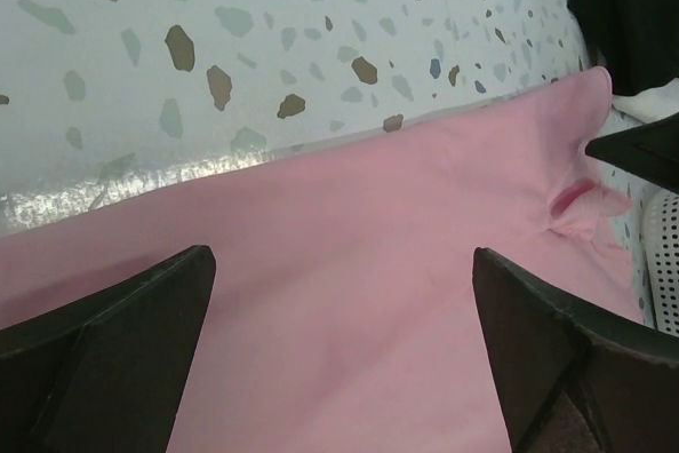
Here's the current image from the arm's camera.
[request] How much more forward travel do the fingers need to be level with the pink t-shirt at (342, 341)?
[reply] 1.7 cm.
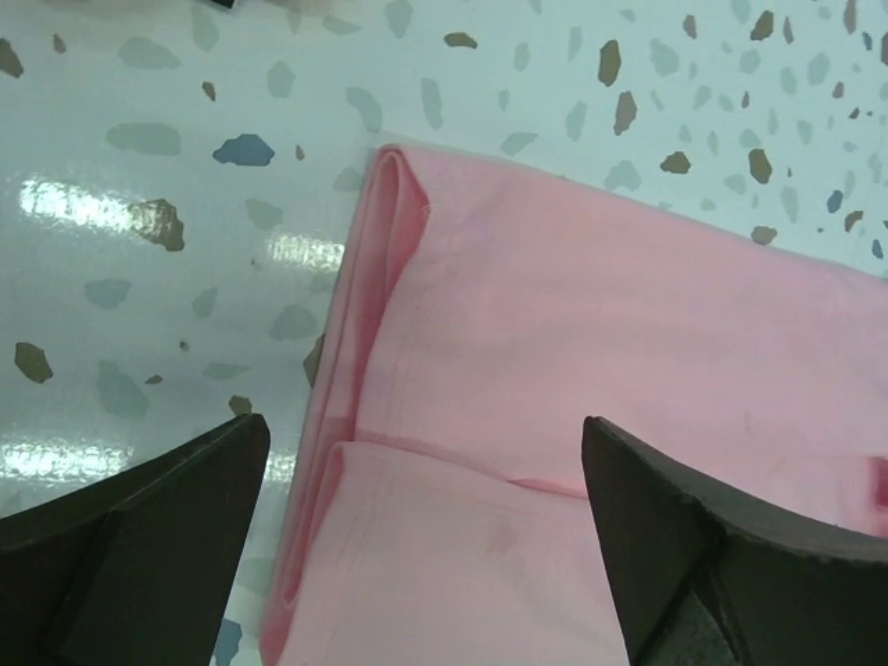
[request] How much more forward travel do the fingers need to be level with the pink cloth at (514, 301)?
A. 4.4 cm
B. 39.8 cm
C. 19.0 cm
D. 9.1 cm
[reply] D. 9.1 cm
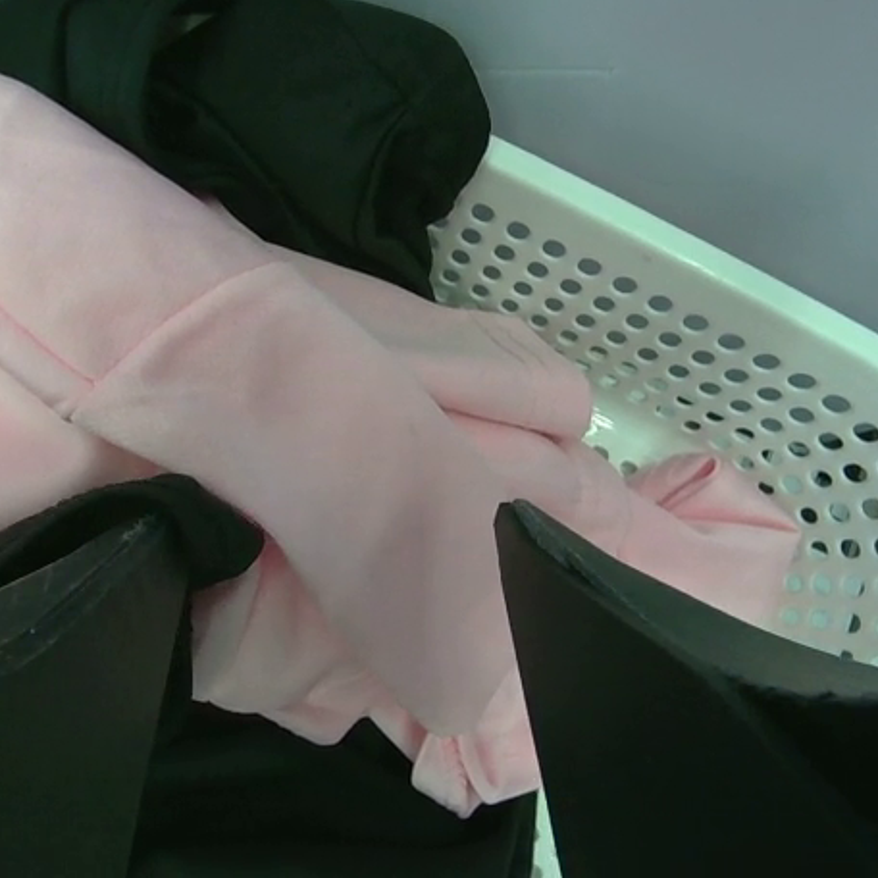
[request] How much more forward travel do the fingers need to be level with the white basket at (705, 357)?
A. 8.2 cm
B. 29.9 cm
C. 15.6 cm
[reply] A. 8.2 cm
